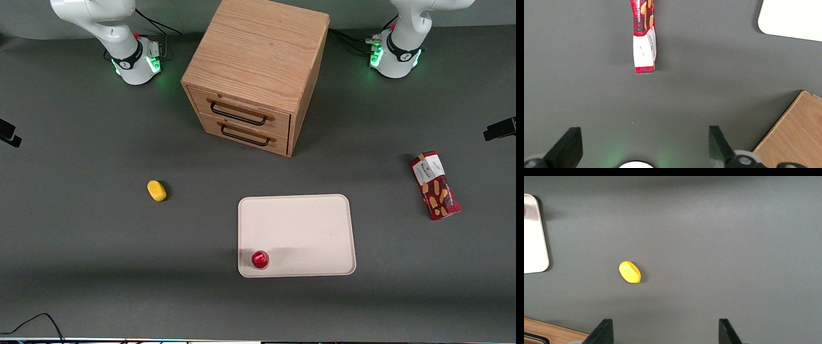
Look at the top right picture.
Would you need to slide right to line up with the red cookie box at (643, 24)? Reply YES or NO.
NO
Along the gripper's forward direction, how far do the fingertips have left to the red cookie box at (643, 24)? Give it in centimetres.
around 32.7 centimetres
